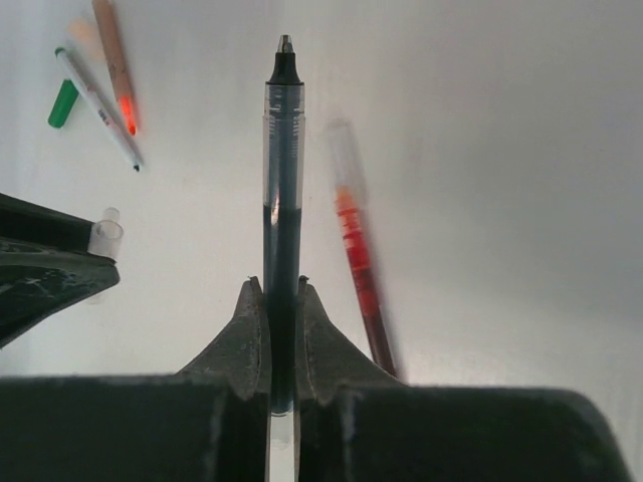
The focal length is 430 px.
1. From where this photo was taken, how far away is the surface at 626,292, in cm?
16 centimetres
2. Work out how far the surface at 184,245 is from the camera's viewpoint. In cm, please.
27 centimetres
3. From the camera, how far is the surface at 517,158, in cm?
18 centimetres
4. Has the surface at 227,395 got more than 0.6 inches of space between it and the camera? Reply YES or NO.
YES
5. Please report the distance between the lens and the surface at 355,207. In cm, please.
21 centimetres
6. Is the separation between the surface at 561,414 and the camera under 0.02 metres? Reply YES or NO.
NO
